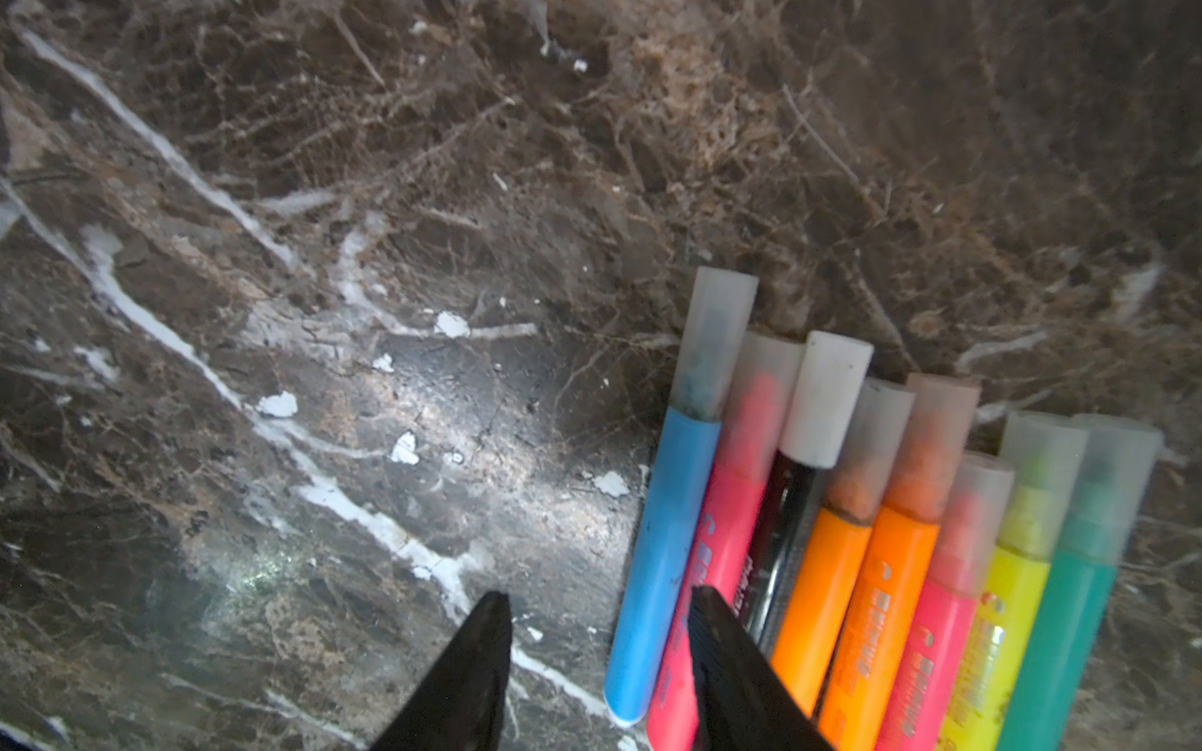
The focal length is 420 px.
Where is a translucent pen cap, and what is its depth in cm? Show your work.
Pixel: (724, 290)
Opposite edges: (682, 338), (739, 351)
Apparent size = √((739 - 682)² + (351 - 338)²) = 58 px
Physical size ≈ 1.6 cm
Depth = focal length · physical size / apparent size = 420 · 1.6 / 58 = 11.6 cm
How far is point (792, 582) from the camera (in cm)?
12.1
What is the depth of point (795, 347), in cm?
10.6
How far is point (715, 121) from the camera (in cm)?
10.4
